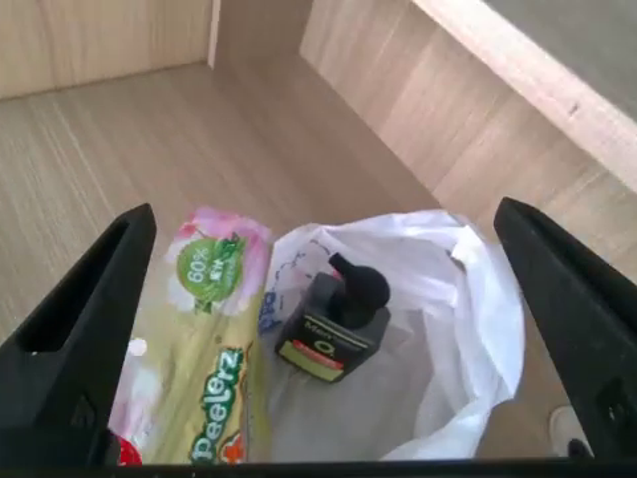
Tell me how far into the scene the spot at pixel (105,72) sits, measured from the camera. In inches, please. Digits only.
18.2
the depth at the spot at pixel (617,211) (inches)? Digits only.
13.9
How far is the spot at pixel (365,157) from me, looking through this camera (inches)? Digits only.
19.4
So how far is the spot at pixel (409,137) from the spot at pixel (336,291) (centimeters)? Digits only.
25.3
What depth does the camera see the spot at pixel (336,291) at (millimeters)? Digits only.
308
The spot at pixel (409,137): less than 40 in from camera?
yes
